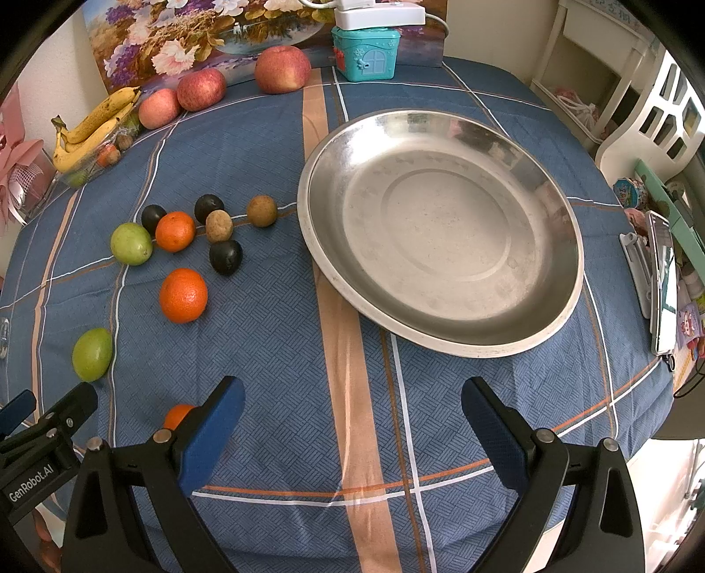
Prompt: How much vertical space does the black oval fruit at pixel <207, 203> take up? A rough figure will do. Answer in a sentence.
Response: As it sits, the black oval fruit at pixel <207, 203> is 2 cm tall.

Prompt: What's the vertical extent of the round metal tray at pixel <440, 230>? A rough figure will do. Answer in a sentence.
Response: In this pose, the height of the round metal tray at pixel <440, 230> is 3 cm.

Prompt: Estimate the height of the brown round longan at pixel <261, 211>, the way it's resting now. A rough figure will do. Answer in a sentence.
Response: The brown round longan at pixel <261, 211> stands 2 cm high.

